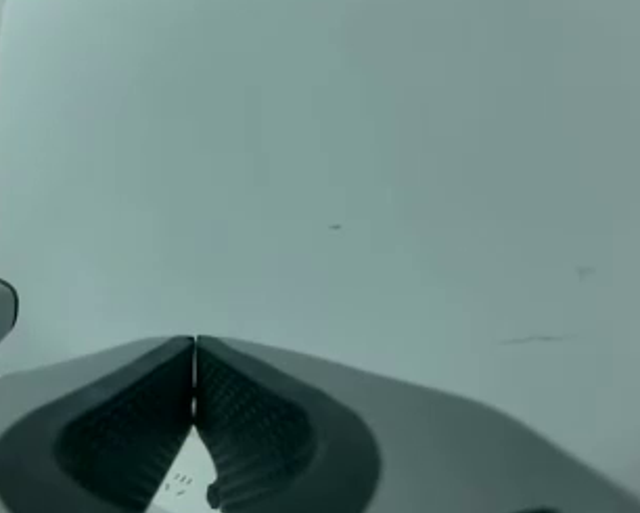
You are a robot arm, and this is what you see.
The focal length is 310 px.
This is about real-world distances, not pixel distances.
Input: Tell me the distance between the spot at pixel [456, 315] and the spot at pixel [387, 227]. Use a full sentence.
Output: The spot at pixel [456, 315] and the spot at pixel [387, 227] are 7.8cm apart.
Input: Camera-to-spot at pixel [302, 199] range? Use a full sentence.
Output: The distance between the lens and the spot at pixel [302, 199] is 24.0cm.
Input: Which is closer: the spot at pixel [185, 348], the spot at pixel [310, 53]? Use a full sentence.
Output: Comparing the spot at pixel [185, 348] with the spot at pixel [310, 53], the nearer to the camera is the spot at pixel [185, 348].
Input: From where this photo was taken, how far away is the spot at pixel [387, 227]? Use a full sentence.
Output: The spot at pixel [387, 227] has a depth from the camera of 23.3cm.
